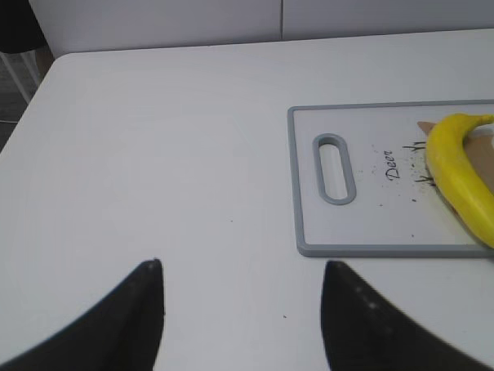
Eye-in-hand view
the cutting board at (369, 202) camera depth	42.5 centimetres.
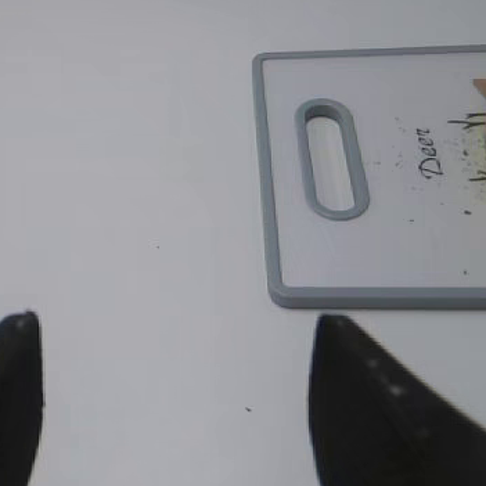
the cutting board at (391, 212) camera depth	42.7 centimetres.
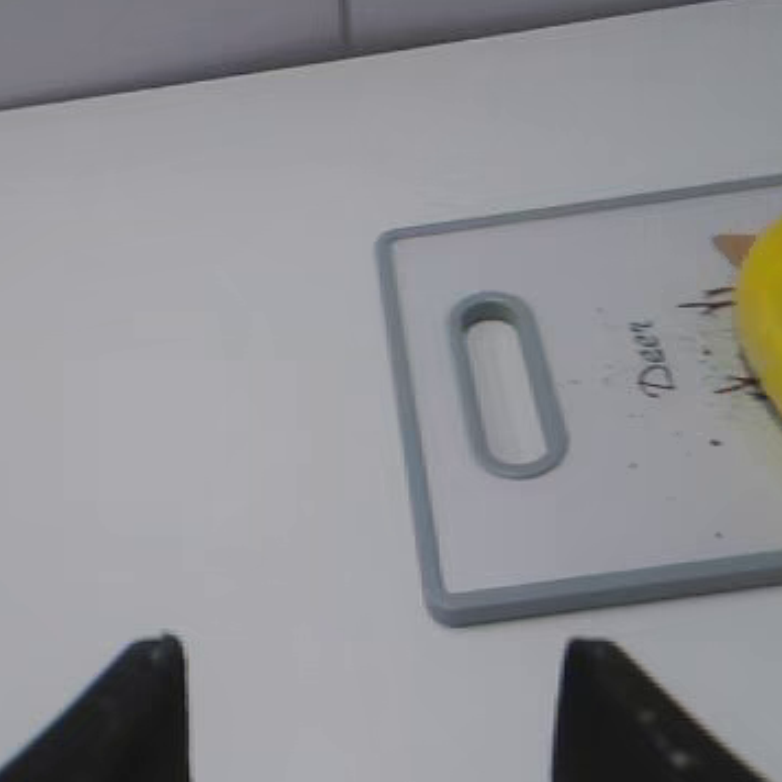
the cutting board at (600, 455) camera depth	43.5 centimetres.
